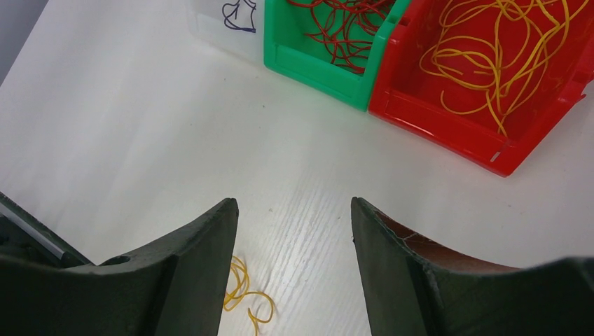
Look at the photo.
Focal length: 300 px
- What's the depth of point <84, 152> in this frame?
A. 0.415 meters
B. 0.207 meters
C. 0.833 meters
- A. 0.415 meters
- please estimate depth for point <417, 112>
A. 0.240 meters
B. 0.514 meters
- A. 0.240 meters
- Please compute the straight-line distance between point <84, 152> and point <490, 71>.
A. 0.491 meters
B. 0.854 meters
C. 0.282 meters
- A. 0.491 meters
- Measure how much further back point <490, 71> is relative to point <405, 262>.
A. 0.186 meters
B. 0.089 meters
C. 0.043 meters
D. 0.388 meters
- A. 0.186 meters
